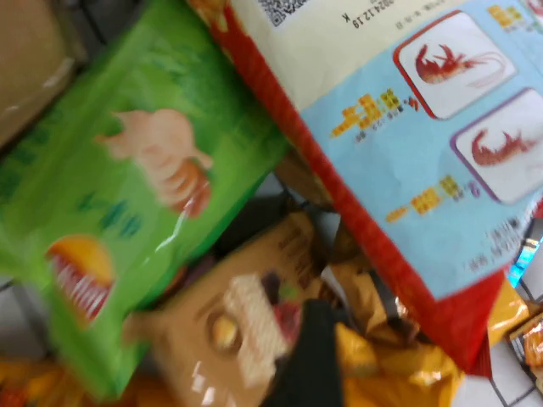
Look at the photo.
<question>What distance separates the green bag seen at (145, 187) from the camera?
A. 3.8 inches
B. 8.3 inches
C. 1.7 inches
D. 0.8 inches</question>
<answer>B. 8.3 inches</answer>
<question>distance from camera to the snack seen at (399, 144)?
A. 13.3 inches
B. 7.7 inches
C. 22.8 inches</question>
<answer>B. 7.7 inches</answer>
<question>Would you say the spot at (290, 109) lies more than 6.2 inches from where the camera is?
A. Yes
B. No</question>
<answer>A. Yes</answer>
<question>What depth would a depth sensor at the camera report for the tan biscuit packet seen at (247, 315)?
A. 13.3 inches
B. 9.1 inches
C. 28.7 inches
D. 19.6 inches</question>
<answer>B. 9.1 inches</answer>
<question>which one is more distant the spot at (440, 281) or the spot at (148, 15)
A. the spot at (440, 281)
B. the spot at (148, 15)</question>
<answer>B. the spot at (148, 15)</answer>
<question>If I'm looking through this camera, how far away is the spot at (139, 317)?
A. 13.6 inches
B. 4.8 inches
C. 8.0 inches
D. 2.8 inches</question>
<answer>C. 8.0 inches</answer>
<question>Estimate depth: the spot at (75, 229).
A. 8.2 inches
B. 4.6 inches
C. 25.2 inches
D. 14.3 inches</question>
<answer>A. 8.2 inches</answer>
